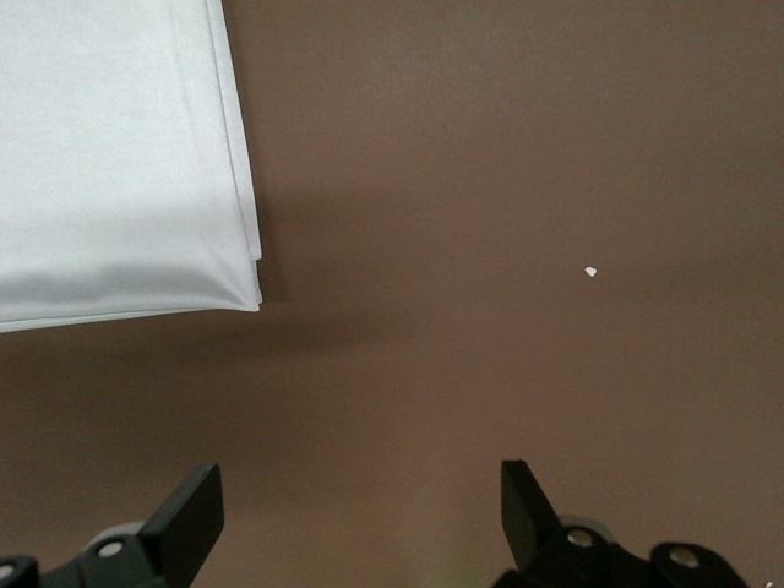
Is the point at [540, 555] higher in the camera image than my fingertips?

No.

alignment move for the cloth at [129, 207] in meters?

0.19 metres left, then 0.10 metres up.

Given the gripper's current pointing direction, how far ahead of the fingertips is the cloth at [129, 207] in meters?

0.21 metres.

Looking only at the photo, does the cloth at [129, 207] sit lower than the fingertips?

No.

